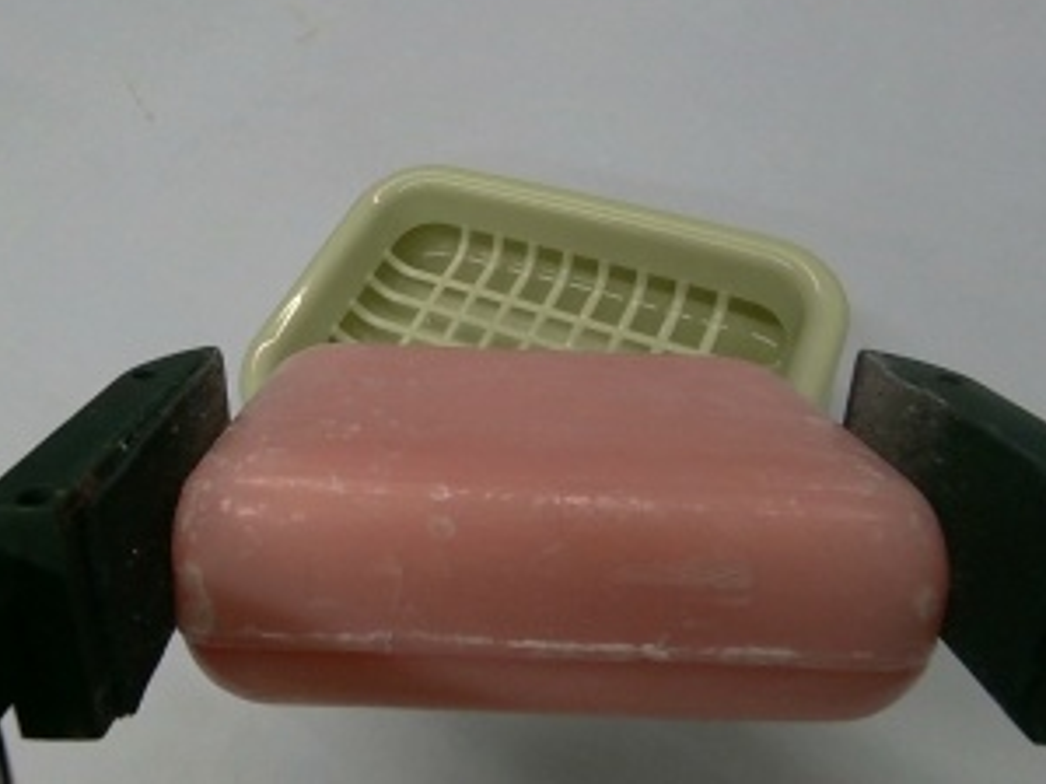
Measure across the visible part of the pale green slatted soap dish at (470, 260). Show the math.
Real size: about 12.2 cm
Opposite edges: (300, 282), (842, 289)
Size in the image = sqrt((842 - 300)^2 + (289 - 282)^2) = 542 px
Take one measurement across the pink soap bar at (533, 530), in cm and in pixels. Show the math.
Real size: about 7.1 cm
Opposite edges: (180, 517), (942, 546)
Size in the image = sqrt((942 - 180)^2 + (546 - 517)^2) = 763 px
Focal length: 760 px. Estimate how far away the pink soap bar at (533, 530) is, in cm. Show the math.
Depth = focal length * real size / size in the image = 760 * 7.1 / 763 = 7.1 cm
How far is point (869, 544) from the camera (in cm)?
6.9
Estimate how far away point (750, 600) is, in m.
0.068
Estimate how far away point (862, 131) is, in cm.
21.9
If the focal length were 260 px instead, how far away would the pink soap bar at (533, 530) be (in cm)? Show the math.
Depth = focal length * real size / size in the image = 260 * 7.1 / 763 = 2.4 cm
